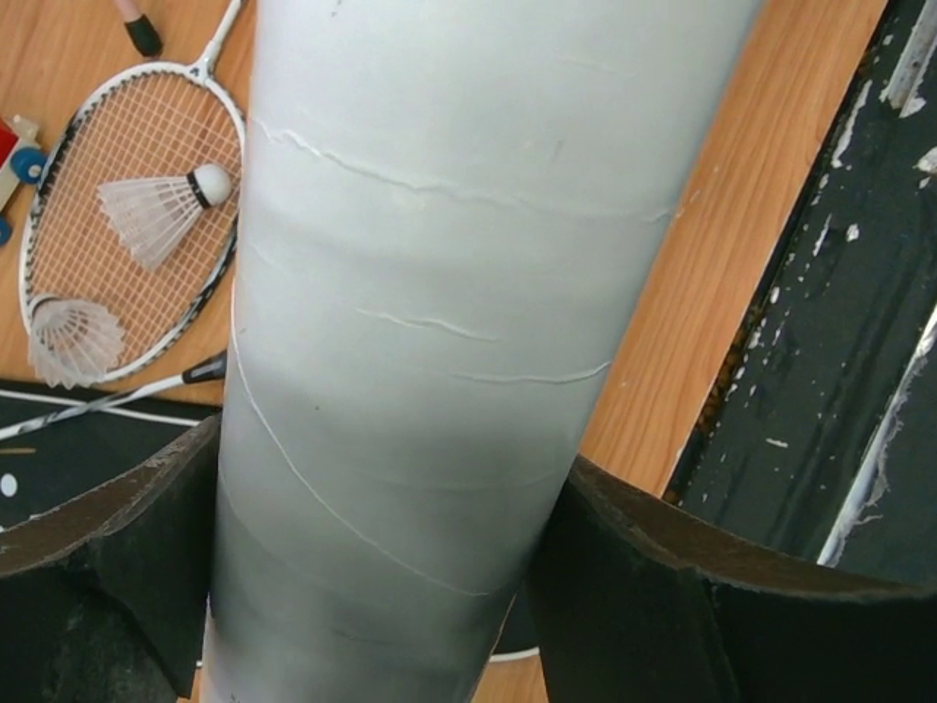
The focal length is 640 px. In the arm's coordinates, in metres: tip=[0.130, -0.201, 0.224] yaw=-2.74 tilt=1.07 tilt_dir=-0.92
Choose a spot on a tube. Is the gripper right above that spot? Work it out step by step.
Tube: at (478, 131)
Spot straight below the gripper: (373, 431)
Error right in the image ≈ 0.045 m
Error up in the image ≈ 0.032 m
Image right, in the arm's axes = (cos(yaw), sin(yaw)) = (cos(-2.74), sin(-2.74)) = (-0.920, -0.391)
Image up, in the arm's axes = (-sin(yaw), cos(yaw)) = (0.391, -0.920)
Move = error right · image right + error up · image up = 0.045 · (-0.920, -0.391) + 0.032 · (0.391, -0.920) = (-0.029, -0.047) m
New position = tip + move = (0.130, -0.201) + (-0.029, -0.047) = (0.101, -0.248) m
Distance to move = √((-0.029)² + (-0.047)²) = 0.055 m
Lined up (within 0.02 m)? 0.055 ≥ 0.02, so no
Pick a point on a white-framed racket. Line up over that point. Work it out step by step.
White-framed racket: at (158, 125)
Spot straight below the gripper: (373, 431)
Error right in the image ≈ -0.264 m
Error up in the image ≈ 0.224 m
Image right, in the arm's axes = (cos(yaw), sin(yaw)) = (cos(-2.74), sin(-2.74)) = (-0.920, -0.391)
Image up, in the arm's axes = (-sin(yaw), cos(yaw)) = (0.391, -0.920)
Move = error right · image right + error up · image up = -0.264 · (-0.920, -0.391) + 0.224 · (0.391, -0.920) = (0.330, -0.103) m
New position = tip + move = (0.130, -0.201) + (0.330, -0.103) = (0.460, -0.304) m
Distance to move = √(0.330² + (-0.103)²) = 0.346 m
Already lined up (within 0.02 m)? 0.346 ≥ 0.02, so no
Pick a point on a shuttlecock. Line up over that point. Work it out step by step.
Shuttlecock: at (76, 344)
Spot straight below the gripper: (373, 431)
Error right in the image ≈ -0.307 m
Error up in the image ≈ 0.061 m
Image right, in the arm's axes = (cos(yaw), sin(yaw)) = (cos(-2.74), sin(-2.74)) = (-0.920, -0.391)
Image up, in the arm's axes = (-sin(yaw), cos(yaw)) = (0.391, -0.920)
Move = error right · image right + error up · image up = -0.307 · (-0.920, -0.391) + 0.061 · (0.391, -0.920) = (0.306, 0.064) m
New position = tip + move = (0.130, -0.201) + (0.306, 0.064) = (0.436, -0.137) m
Distance to move = √(0.306² + 0.064²) = 0.313 m
Already lined up (within 0.02 m)? 0.313 ≥ 0.02, so no
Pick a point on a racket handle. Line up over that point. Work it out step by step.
Racket handle: at (145, 37)
Spot straight below the gripper: (373, 431)
Error right in the image ≈ -0.268 m
Error up in the image ≈ 0.285 m
Image right, in the arm's axes = (cos(yaw), sin(yaw)) = (cos(-2.74), sin(-2.74)) = (-0.920, -0.391)
Image up, in the arm's axes = (-sin(yaw), cos(yaw)) = (0.391, -0.920)
Move = error right · image right + error up · image up = -0.268 · (-0.920, -0.391) + 0.285 · (0.391, -0.920) = (0.358, -0.157) m
New position = tip + move = (0.130, -0.201) + (0.358, -0.157) = (0.488, -0.358) m
Distance to move = √(0.358² + (-0.157)²) = 0.391 m
Already lined up (within 0.02 m)? 0.391 ≥ 0.02, so no
